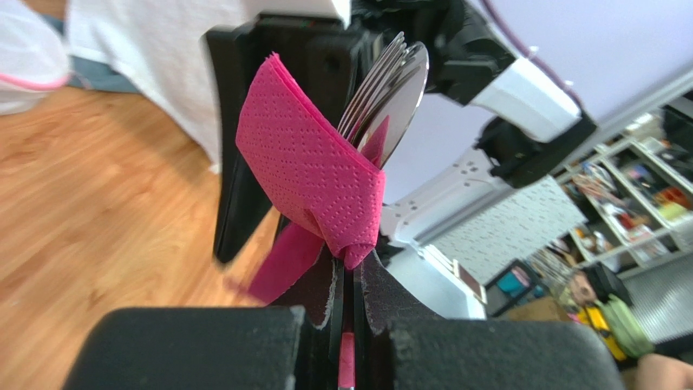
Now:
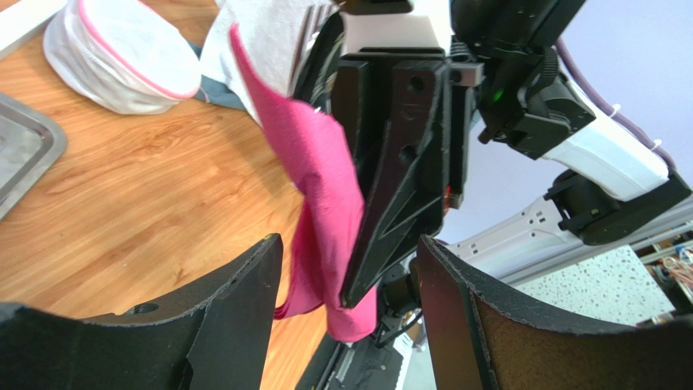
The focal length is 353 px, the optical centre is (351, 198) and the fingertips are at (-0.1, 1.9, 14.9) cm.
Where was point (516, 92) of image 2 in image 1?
[434, 40]
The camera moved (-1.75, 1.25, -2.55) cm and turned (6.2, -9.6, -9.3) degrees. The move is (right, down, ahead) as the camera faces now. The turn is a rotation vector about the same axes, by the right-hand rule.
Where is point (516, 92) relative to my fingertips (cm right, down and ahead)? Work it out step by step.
Same point in image 1: (434, 40)
Lens distortion: small
Without the rotation = (434, 40) rotated by (-6.2, 9.6, 9.3) degrees = (517, 96)
Shift in y = 96 - 92 = 4 px, too small to triangulate
Depth by eye ≈ 24.5 cm
Right of the camera ≈ 11.6 cm
Down from the camera ≈ -7.4 cm
Offset = (right, down, depth) - fingertips = (11.6, -7.4, 24.5) - (-0.1, 1.9, 14.9) = (11.7, -9.3, 9.6) cm
Between the fingers? no
